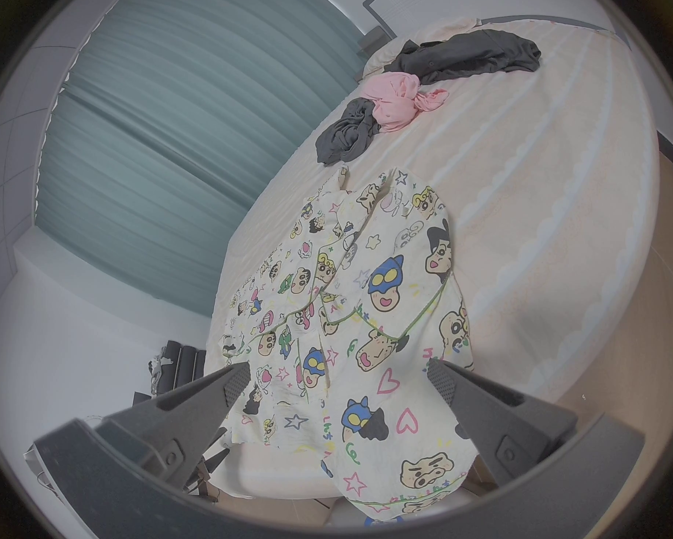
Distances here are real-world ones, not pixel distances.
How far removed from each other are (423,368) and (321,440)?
0.475ft

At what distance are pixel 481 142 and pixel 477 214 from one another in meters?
0.130

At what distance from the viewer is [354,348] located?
7.42 inches

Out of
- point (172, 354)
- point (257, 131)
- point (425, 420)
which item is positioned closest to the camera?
point (425, 420)

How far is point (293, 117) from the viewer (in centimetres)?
122.3

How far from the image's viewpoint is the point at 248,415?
273 millimetres

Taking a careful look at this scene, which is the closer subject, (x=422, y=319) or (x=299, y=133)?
(x=422, y=319)

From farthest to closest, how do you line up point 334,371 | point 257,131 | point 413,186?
point 257,131 → point 413,186 → point 334,371

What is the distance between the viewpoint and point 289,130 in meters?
1.275

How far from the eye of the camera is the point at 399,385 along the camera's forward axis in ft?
0.466

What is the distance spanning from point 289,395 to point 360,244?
0.782 ft

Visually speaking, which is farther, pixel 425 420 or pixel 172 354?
pixel 172 354

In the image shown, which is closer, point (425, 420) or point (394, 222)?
point (425, 420)

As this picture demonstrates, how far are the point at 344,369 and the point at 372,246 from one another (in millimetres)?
157

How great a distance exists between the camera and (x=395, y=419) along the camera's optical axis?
131 millimetres

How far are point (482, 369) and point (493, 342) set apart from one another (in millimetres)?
22

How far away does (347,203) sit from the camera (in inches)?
11.87

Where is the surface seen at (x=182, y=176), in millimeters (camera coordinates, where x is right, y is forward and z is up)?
(-1258, 1190, 767)

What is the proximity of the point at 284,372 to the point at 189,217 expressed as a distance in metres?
1.810

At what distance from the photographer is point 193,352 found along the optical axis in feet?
5.531

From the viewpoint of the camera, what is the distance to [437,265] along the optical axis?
15.9 centimetres

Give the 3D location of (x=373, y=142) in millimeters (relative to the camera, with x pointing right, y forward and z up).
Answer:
(90, 402, 305)

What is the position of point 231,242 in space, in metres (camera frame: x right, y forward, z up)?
(-0.741, 1.236, 0.192)
